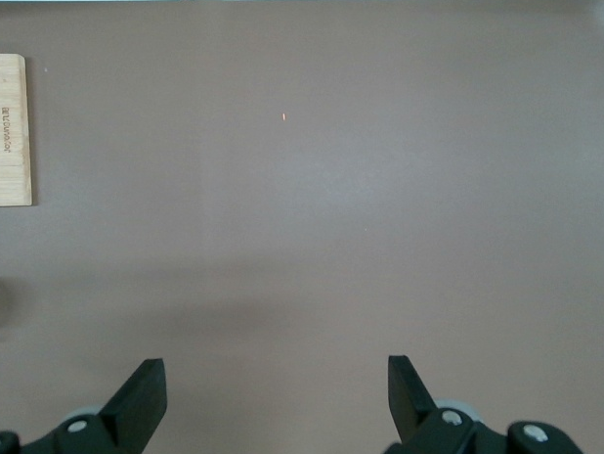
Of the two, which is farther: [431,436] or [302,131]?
[302,131]

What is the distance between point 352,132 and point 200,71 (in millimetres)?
268

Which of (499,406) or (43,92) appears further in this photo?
(499,406)

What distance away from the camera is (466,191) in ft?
2.091

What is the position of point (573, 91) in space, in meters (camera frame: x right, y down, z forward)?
(0.462, -0.231, 0.637)

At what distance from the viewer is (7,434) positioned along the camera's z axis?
10.0 cm

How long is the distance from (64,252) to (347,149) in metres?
0.497

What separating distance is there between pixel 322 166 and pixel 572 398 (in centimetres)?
59.5

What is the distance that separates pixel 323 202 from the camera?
63.1 cm

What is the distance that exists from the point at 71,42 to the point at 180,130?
0.738ft

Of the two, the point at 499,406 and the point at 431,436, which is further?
the point at 499,406

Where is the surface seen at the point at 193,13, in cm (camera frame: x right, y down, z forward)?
(-17.8, -35.0, 61.3)

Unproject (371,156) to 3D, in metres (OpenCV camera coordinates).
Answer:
(0.116, -0.118, 0.630)

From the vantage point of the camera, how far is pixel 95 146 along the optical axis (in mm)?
615

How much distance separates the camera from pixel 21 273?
0.618m

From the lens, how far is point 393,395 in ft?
0.464

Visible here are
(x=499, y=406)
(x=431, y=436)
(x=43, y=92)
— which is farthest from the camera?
(x=499, y=406)

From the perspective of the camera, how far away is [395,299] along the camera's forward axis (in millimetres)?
640

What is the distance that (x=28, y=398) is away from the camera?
626 millimetres

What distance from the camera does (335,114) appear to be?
62.6 cm

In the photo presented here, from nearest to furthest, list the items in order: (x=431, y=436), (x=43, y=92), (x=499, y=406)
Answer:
(x=431, y=436) < (x=43, y=92) < (x=499, y=406)

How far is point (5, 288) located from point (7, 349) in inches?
4.04

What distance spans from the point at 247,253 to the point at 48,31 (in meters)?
0.483
